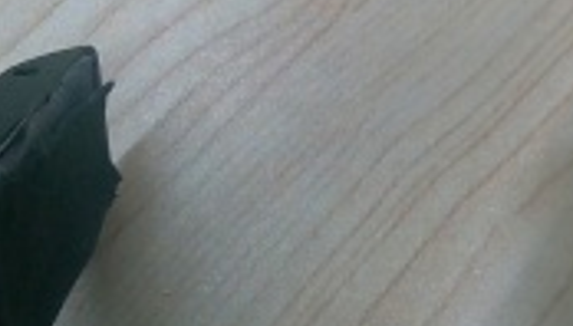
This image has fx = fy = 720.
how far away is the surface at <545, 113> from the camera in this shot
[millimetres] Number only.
106

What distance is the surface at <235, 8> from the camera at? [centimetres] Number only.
11.4

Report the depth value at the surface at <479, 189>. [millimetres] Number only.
102

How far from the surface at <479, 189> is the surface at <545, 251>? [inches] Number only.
0.5

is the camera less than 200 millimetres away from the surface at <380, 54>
Yes.

